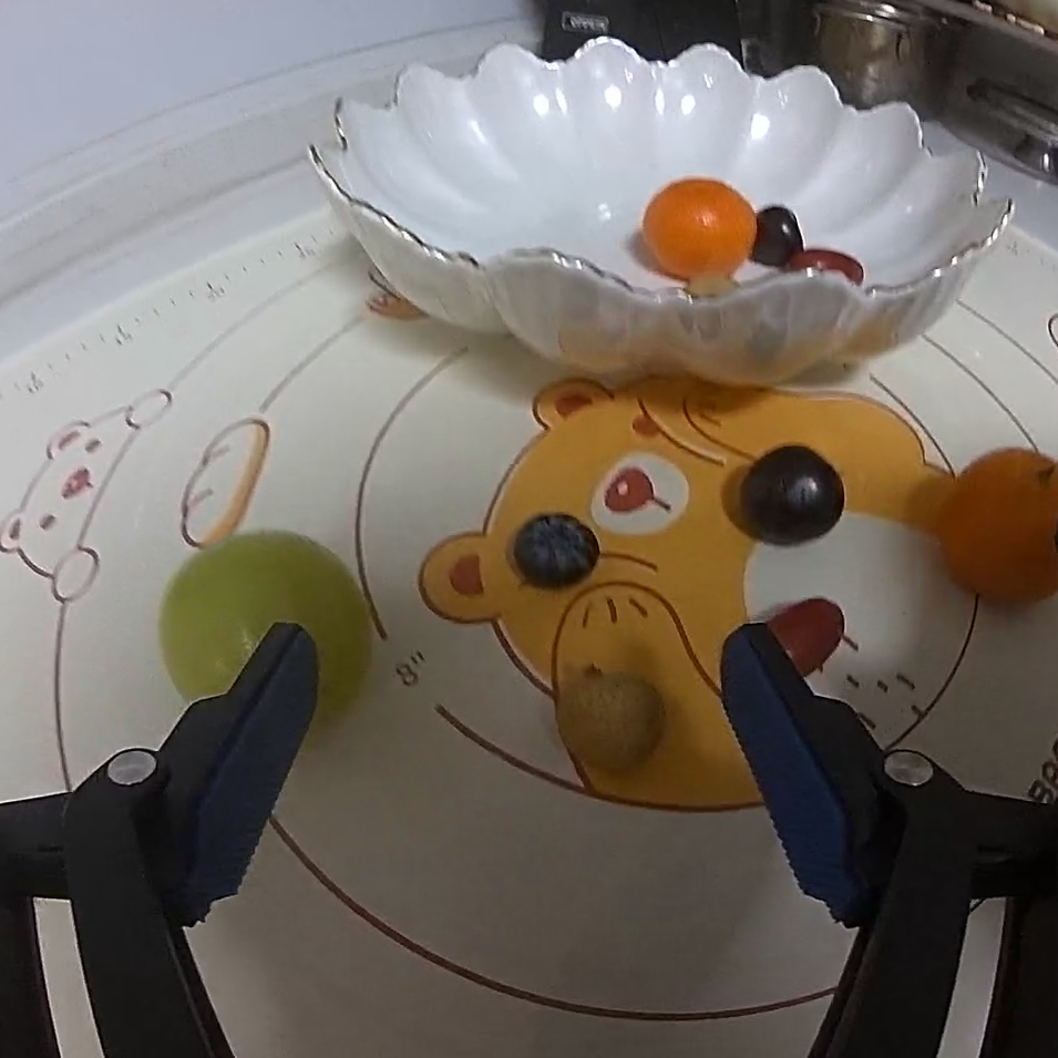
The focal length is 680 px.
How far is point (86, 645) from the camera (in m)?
0.165
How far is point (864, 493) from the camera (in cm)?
19.5
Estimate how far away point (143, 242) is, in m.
0.345
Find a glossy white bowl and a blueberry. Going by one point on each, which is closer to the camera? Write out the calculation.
Glossy white bowl: pixel (499, 189), depth ~ 32.3 cm
Blueberry: pixel (554, 544), depth ~ 17.0 cm
Depths: 17.0 < 32.3
Answer: blueberry
